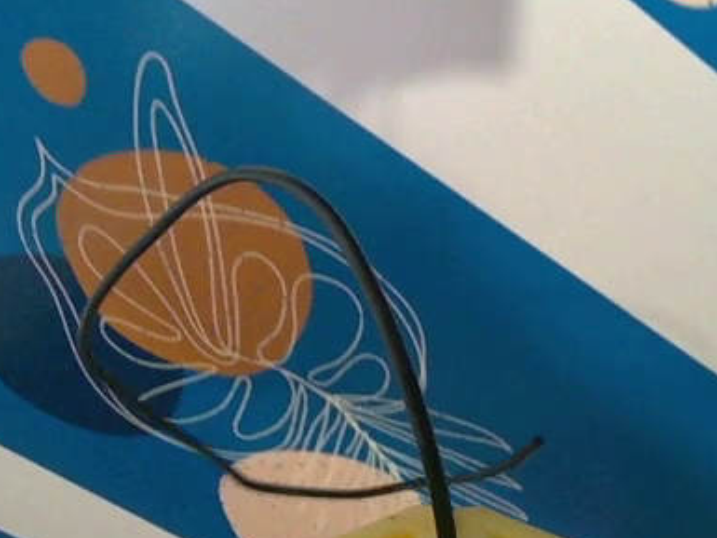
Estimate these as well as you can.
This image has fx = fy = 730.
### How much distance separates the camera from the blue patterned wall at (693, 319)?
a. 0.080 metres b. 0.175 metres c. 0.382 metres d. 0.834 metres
c. 0.382 metres

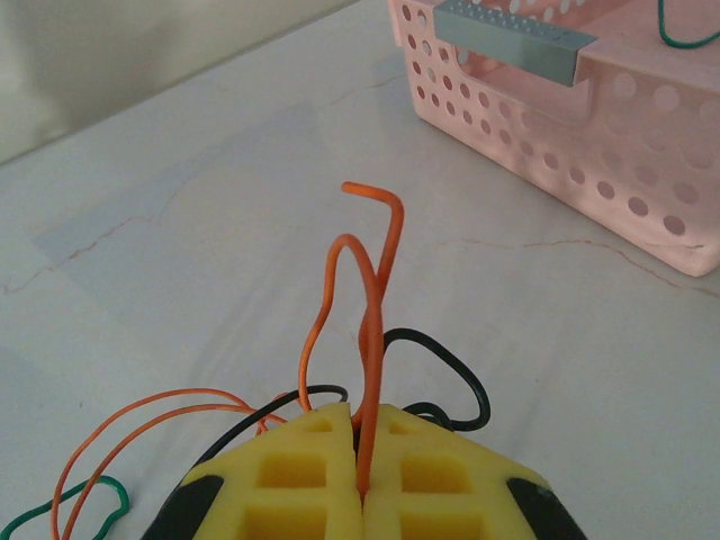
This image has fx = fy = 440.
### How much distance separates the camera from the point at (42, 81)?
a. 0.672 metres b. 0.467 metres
b. 0.467 metres

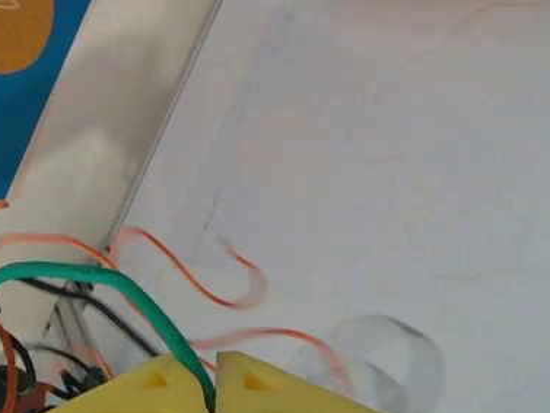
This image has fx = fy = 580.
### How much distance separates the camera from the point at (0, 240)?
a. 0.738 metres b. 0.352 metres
a. 0.738 metres

